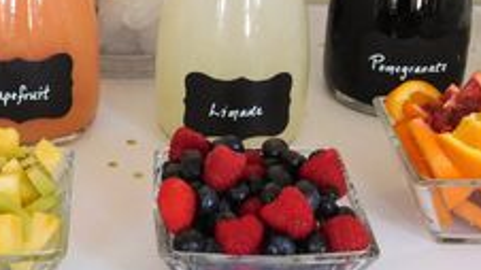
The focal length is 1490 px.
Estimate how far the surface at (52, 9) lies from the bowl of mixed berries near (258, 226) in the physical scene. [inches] around 9.6 inches
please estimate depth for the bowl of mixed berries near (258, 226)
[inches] around 33.3 inches
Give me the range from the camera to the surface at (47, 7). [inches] around 39.9 inches
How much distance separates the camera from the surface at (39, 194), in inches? around 35.1 inches
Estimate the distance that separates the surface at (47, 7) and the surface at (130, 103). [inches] around 5.6 inches
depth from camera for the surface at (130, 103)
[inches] around 44.2 inches
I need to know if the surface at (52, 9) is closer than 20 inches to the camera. nope
